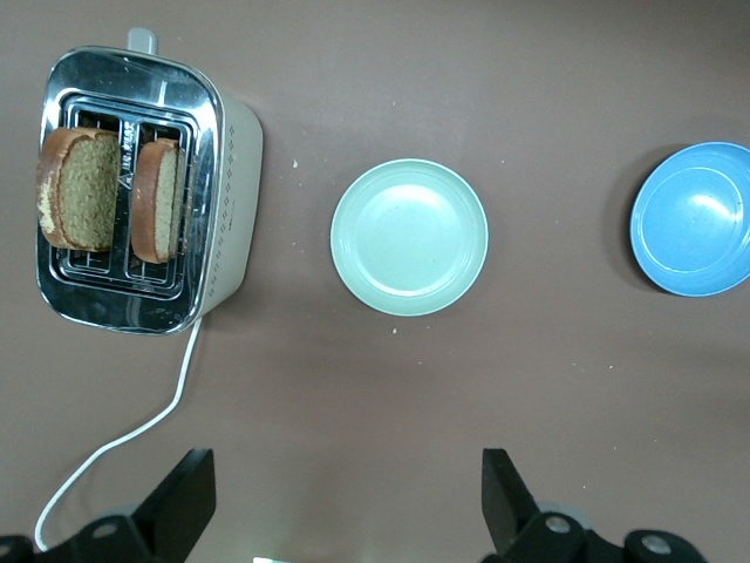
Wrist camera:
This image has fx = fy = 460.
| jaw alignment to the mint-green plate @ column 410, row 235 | 2.0 in right; 3.6 in up |
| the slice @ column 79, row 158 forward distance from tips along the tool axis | 8.6 in |
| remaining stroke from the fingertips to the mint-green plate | 17.1 in |
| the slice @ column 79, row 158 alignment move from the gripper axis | 9.3 in left; 5.8 in up |
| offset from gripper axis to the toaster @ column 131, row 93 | 7.8 in left; 8.1 in up |
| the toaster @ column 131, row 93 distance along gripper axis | 9.2 in |
